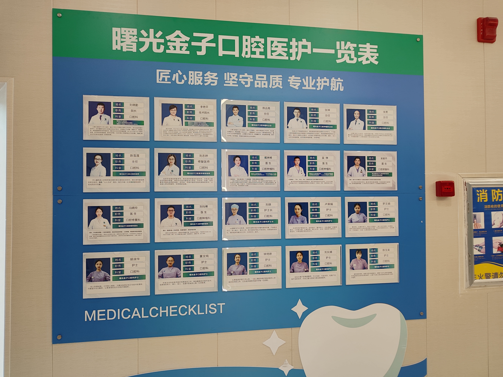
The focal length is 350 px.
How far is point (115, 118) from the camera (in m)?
1.702
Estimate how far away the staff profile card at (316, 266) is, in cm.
183.0
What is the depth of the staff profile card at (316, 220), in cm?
183.4
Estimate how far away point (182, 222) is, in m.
1.747
